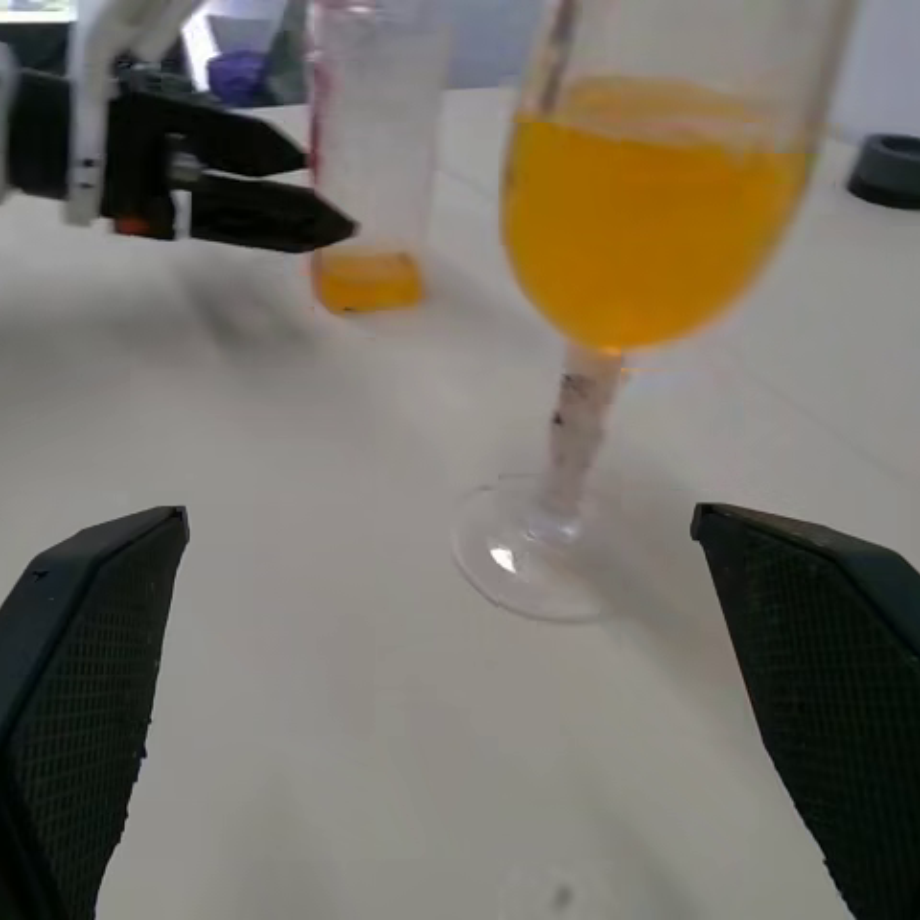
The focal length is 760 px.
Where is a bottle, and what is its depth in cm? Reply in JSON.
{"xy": [378, 52], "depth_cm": 30.4}
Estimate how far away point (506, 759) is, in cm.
19.3
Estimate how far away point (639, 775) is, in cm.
19.1
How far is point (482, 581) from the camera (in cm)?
23.9
